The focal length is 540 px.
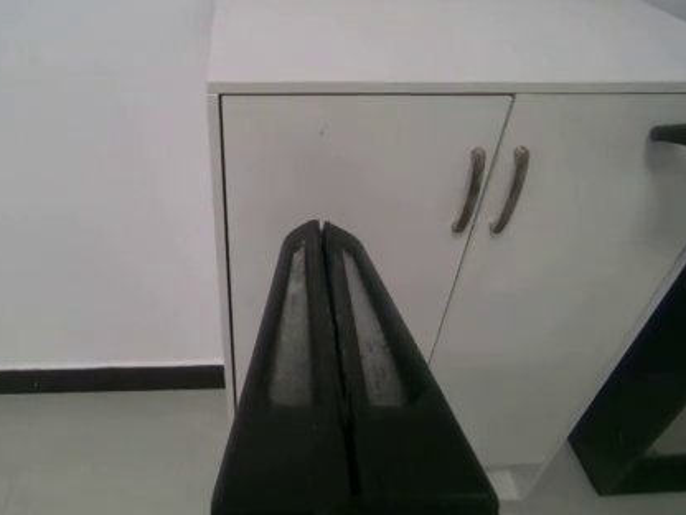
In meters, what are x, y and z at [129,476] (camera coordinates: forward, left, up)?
(0.882, 0.366, -0.375)

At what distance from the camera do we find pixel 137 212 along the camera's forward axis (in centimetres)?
75.2

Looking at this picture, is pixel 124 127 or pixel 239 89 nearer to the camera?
pixel 239 89

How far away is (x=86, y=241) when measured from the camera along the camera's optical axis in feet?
2.534

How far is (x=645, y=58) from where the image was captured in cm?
49.4

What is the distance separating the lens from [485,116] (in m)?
0.449

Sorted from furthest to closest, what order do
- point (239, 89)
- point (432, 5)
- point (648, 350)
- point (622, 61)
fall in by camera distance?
point (648, 350) → point (432, 5) → point (622, 61) → point (239, 89)

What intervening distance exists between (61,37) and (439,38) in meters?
0.425

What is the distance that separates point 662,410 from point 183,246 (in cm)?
73.1

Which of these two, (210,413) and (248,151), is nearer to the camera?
(248,151)

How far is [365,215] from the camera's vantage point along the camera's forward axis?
49.0 cm

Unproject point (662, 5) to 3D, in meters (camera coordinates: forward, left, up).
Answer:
(0.709, -0.383, 0.305)

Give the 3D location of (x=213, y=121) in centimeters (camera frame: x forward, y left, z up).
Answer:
(39.8, 9.8, 10.2)

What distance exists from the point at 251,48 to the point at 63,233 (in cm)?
48.1

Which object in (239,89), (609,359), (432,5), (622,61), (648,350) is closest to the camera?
(239,89)

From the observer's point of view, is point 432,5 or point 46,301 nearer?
point 432,5

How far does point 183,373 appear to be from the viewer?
984 mm

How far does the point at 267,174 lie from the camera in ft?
1.446

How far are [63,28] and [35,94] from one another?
0.093 m

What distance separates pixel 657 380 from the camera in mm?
830

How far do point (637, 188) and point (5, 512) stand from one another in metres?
0.989

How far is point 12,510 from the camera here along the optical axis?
2.679ft

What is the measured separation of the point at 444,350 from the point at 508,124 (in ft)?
0.935
